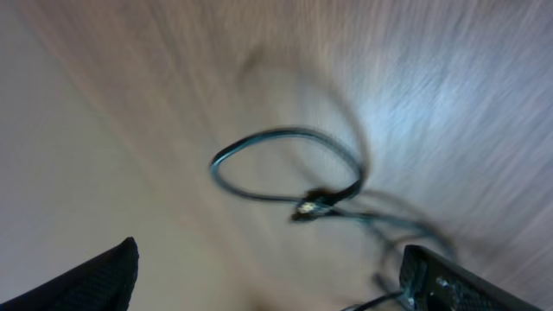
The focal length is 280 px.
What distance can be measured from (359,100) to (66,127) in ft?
1.245

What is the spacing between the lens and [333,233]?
0.290 meters

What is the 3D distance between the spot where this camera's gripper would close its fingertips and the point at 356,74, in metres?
0.105

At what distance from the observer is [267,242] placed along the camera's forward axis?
42.6 centimetres

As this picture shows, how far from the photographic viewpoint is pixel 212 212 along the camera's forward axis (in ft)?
1.526

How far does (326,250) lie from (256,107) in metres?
0.204

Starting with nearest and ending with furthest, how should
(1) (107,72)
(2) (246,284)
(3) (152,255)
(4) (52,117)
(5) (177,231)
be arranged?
(1) (107,72) → (4) (52,117) → (3) (152,255) → (5) (177,231) → (2) (246,284)

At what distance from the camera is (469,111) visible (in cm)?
13.1

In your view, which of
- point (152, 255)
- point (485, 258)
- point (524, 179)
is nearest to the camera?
point (524, 179)

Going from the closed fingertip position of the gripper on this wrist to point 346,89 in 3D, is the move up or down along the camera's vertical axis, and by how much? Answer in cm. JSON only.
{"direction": "up", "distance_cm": 7.2}

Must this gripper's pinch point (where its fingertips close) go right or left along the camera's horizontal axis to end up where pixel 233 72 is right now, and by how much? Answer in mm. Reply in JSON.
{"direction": "left", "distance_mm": 28}

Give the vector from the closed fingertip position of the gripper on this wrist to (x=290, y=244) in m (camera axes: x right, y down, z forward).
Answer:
(0.023, 0.086, 0.285)

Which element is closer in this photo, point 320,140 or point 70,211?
point 320,140

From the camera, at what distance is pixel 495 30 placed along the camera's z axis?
10.5 cm

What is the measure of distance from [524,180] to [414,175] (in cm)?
5.3

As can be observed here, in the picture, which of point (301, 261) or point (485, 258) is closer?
point (485, 258)

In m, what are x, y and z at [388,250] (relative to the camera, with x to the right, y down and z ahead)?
(0.106, 0.088, 0.257)

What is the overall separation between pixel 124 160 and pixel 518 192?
47.2 centimetres

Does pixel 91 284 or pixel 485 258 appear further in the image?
pixel 485 258

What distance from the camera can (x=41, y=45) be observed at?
32.1 cm

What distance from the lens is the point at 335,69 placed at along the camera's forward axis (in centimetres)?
15.4

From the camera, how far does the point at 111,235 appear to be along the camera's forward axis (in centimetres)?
45.5

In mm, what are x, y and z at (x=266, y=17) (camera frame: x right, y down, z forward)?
(-4, -76, 154)

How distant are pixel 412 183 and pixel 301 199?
116 millimetres

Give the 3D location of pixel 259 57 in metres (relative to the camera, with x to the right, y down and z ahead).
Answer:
(-0.009, -0.061, 0.177)

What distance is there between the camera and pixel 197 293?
0.689 meters

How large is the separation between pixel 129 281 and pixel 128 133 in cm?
36.9
